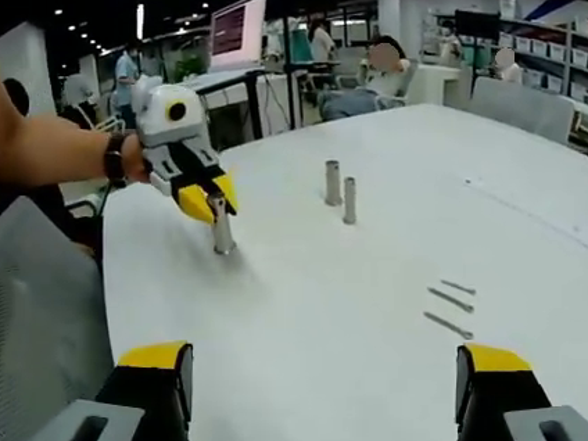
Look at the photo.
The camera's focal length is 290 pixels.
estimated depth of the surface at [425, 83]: 122 in
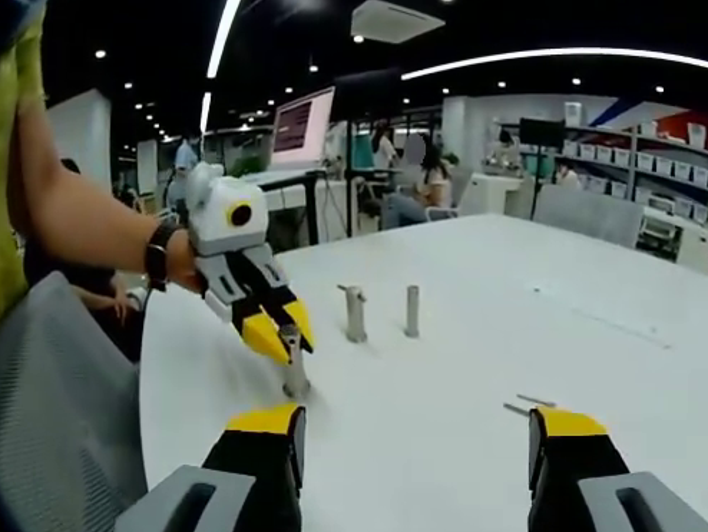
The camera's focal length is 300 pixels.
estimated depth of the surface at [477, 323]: 15 in
